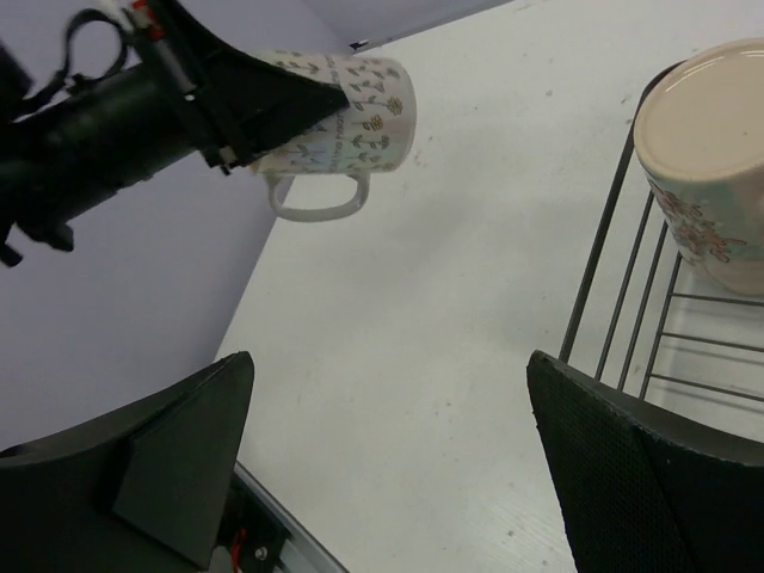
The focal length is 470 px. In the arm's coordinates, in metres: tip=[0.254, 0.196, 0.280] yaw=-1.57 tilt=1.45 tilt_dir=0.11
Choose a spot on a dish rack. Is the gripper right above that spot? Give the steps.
Dish rack: at (672, 293)
Going straight down, the gripper lands at: (643, 466)
Gap right in the picture ≈ 0.051 m
Gap up in the picture ≈ 0.117 m
Picture right, in the arm's axes = (cos(yaw), sin(yaw)) = (cos(-1.57), sin(-1.57)) = (0.001, -1.000)
Picture up, in the arm's axes = (-sin(yaw), cos(yaw)) = (1.000, 0.001)
Move = gap right * picture right + gap up * picture up = 0.051 * (0.001, -1.000) + 0.117 * (1.000, 0.001) = (0.117, -0.051) m
Target = tip + move = (0.254, 0.196) + (0.117, -0.051) = (0.371, 0.145) m
Length of the move = sqrt(0.117^2 + (-0.051)^2) = 0.128 m
Lined up (within 0.02 m)? 0.128 >= 0.02, so no
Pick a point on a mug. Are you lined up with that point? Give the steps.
Mug: at (364, 140)
Going straight down, the gripper lands at: (643, 466)
Gap right in the picture ≈ -0.076 m
Gap up in the picture ≈ 0.201 m
Picture right, in the arm's axes = (cos(yaw), sin(yaw)) = (cos(-1.57), sin(-1.57)) = (0.001, -1.000)
Picture up, in the arm's axes = (-sin(yaw), cos(yaw)) = (1.000, 0.001)
Move = gap right * picture right + gap up * picture up = -0.076 * (0.001, -1.000) + 0.201 * (1.000, 0.001) = (0.201, 0.076) m
Target = tip + move = (0.254, 0.196) + (0.201, 0.076) = (0.455, 0.272) m
Length of the move = sqrt(0.201^2 + 0.076^2) = 0.215 m
Lined up (within 0.02 m)? 0.215 >= 0.02, so no
